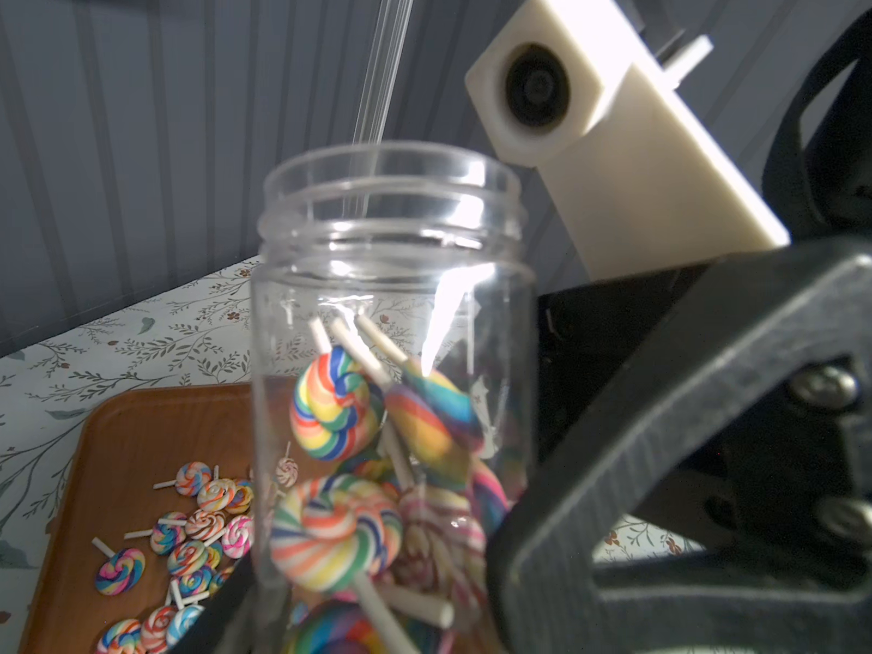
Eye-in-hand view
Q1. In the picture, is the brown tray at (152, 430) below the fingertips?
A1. No.

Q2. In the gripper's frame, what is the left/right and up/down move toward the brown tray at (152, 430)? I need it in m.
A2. The gripper should go 0.210 meters to the left and 0.136 meters down.

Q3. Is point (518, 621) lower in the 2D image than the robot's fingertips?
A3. Yes.

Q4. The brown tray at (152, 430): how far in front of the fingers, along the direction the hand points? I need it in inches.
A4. 7.4 inches or so.

